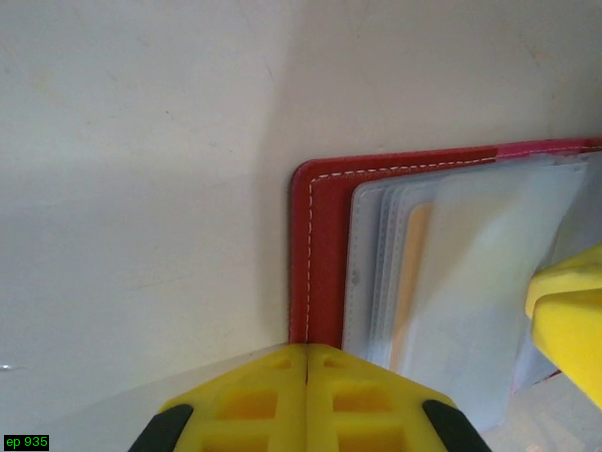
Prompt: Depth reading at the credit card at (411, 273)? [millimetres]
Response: 90 millimetres, roughly.

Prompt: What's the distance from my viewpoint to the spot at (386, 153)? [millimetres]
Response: It's roughly 85 millimetres from the lens.

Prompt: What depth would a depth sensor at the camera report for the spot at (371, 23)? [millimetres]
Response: 73 millimetres.

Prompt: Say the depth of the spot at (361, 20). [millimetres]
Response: Around 72 millimetres.

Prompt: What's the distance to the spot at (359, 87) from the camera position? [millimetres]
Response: Estimated at 76 millimetres.

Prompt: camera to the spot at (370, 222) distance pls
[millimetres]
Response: Depth: 81 millimetres.

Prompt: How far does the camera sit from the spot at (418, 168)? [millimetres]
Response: Looks like 87 millimetres.

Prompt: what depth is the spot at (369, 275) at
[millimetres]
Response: Close to 86 millimetres.

